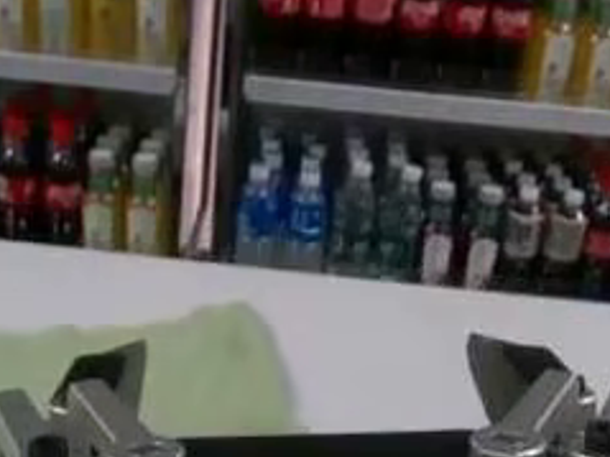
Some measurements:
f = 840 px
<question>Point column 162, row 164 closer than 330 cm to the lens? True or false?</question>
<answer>True.</answer>
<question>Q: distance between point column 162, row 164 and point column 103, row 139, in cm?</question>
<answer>Roughly 11 cm in a straight line.</answer>
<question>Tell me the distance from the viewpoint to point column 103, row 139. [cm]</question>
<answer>140 cm or so.</answer>
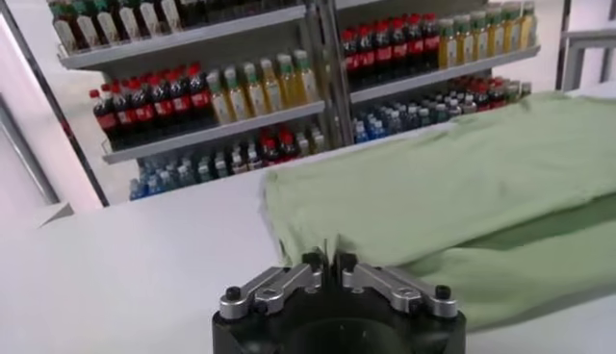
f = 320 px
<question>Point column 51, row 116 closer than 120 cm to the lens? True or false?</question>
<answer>False.</answer>
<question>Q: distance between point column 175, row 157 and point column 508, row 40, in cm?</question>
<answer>Roughly 154 cm in a straight line.</answer>
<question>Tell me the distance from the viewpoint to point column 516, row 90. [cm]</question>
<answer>138 cm or so.</answer>
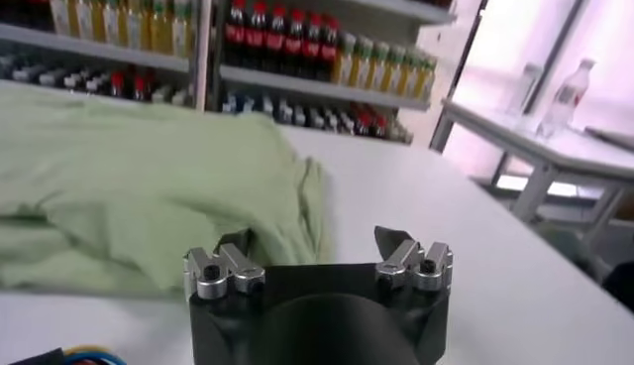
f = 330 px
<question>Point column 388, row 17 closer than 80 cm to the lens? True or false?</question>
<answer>False.</answer>
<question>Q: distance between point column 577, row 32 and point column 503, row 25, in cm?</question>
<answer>Roughly 43 cm in a straight line.</answer>
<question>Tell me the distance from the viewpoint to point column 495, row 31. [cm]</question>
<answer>182 cm or so.</answer>
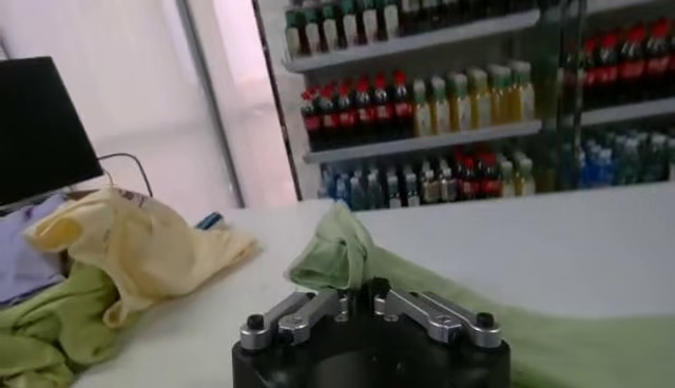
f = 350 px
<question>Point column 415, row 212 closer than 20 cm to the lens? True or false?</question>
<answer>False.</answer>
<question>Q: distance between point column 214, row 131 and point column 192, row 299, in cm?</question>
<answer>Roughly 173 cm in a straight line.</answer>
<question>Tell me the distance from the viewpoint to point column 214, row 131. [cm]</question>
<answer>201 cm or so.</answer>
